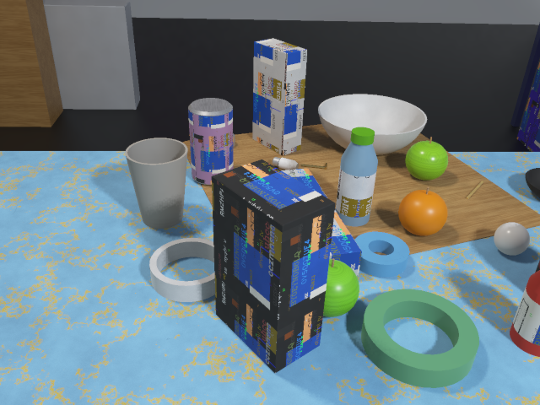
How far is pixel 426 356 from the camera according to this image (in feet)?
1.650

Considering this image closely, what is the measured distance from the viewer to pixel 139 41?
165.05 inches

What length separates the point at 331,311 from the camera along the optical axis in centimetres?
55.2

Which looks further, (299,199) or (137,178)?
(137,178)

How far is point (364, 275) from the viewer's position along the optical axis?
0.642 m

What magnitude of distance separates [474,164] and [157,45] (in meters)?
3.613

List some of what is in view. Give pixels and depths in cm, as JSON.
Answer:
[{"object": "box", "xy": [278, 94], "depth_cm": 86.8}, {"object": "ball", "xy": [511, 238], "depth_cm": 66.2}]

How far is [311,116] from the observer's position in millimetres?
2961

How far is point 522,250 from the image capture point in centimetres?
66.7

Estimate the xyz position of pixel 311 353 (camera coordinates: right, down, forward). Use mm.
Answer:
(42, 154, 533)

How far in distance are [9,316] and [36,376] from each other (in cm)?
9.8

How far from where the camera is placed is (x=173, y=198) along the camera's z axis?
2.275 feet

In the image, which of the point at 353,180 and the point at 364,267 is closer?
the point at 364,267

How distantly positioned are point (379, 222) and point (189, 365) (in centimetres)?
35.2

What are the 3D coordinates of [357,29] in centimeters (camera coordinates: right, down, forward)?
(79.6, -158.1, 478.1)

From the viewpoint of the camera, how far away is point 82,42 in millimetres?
2748

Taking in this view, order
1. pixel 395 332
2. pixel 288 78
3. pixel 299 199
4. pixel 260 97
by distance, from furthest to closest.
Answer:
pixel 260 97, pixel 288 78, pixel 395 332, pixel 299 199

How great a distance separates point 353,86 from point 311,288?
10.137ft
